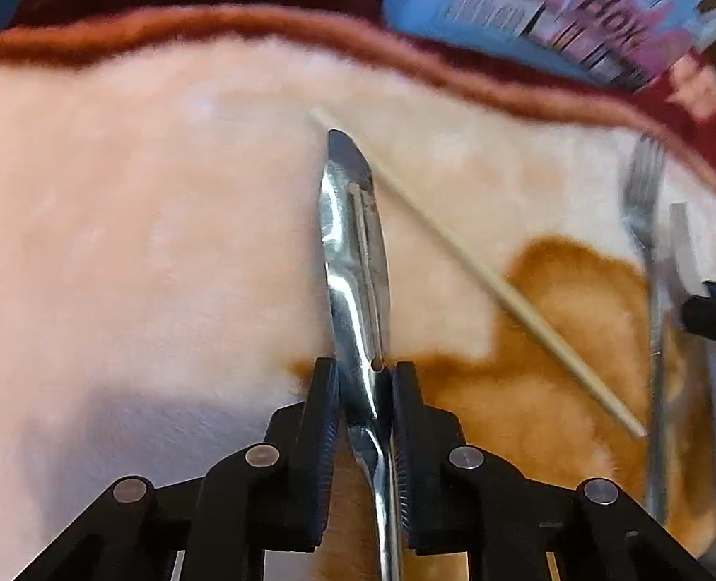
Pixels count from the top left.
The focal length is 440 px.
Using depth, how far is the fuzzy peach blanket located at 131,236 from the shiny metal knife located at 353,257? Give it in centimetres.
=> 7.2 centimetres
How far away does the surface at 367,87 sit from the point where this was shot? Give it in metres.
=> 0.164 metres
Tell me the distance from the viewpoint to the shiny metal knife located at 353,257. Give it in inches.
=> 5.0 inches
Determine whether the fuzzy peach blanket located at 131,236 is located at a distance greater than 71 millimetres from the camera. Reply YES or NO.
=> YES
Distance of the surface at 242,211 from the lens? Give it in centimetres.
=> 13.8 centimetres
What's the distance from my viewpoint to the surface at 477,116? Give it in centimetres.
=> 17.5 centimetres
